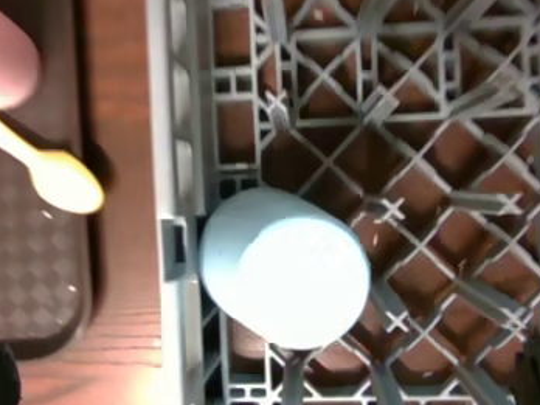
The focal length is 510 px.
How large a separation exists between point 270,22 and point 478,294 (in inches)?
7.98

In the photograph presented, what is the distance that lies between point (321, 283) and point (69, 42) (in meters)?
0.251

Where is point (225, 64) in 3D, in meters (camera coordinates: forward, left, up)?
(0.327, 0.029, 0.090)

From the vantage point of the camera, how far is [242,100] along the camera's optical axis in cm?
32.0

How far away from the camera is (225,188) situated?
32.2cm

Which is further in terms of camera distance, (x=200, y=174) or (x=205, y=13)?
(x=205, y=13)

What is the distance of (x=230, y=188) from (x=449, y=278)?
0.495ft

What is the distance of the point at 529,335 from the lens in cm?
31.4

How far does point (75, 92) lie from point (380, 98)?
8.01 inches

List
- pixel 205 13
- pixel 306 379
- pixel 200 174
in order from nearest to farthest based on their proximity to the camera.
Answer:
pixel 200 174
pixel 205 13
pixel 306 379

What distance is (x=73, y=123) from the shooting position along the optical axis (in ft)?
1.114

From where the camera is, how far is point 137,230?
1.127ft

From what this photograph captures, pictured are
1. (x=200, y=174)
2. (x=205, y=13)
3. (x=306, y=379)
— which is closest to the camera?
(x=200, y=174)

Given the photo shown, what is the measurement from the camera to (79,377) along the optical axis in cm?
35.0

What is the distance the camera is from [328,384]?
0.335m

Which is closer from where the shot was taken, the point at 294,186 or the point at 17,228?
the point at 294,186

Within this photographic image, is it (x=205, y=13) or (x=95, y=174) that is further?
(x=95, y=174)

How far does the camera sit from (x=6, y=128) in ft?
1.107

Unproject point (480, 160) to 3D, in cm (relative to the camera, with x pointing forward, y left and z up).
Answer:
(31.8, -13.1, 2.6)

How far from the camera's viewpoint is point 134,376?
1.138ft

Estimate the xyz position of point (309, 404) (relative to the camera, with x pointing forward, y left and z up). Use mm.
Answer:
(333, -26, -133)

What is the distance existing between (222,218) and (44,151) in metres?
0.152

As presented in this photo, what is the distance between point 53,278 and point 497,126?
30.8 cm
